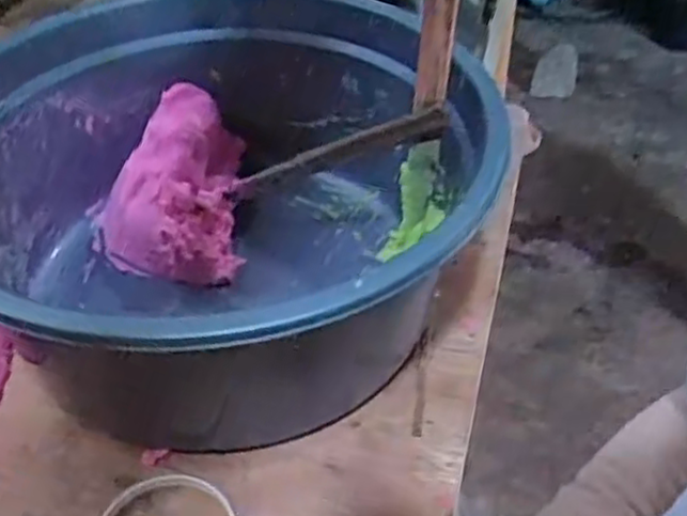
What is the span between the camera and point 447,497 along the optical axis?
1.731 ft

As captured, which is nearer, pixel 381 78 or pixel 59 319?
pixel 59 319

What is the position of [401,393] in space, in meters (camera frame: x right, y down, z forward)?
(0.042, 0.099, 0.577)

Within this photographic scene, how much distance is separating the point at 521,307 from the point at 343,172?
1.19 meters

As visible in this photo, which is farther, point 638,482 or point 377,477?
point 377,477

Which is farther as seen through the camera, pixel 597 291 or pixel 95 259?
pixel 597 291

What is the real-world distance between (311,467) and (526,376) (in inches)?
49.69

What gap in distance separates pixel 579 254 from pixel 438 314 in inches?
55.72

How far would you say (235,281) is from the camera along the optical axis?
26.46 inches

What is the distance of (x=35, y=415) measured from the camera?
58.2 cm

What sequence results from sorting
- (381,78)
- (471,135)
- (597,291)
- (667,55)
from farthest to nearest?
(667,55), (597,291), (381,78), (471,135)

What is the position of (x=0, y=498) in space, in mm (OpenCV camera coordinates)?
(-228, 160, 519)

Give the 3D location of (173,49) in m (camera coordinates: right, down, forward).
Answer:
(-0.155, -0.190, 0.708)

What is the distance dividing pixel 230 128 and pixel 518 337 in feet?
3.88

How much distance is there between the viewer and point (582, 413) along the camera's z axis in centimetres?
167.8

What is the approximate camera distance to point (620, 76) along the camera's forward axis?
242.6cm

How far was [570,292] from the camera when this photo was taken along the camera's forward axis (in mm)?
1876

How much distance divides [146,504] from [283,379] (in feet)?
0.41

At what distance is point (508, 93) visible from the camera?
2303mm

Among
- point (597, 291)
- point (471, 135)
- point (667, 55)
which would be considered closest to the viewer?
point (471, 135)

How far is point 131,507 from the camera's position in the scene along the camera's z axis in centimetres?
51.5

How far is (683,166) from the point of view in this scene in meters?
2.21

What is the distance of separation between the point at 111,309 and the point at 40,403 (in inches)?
3.82
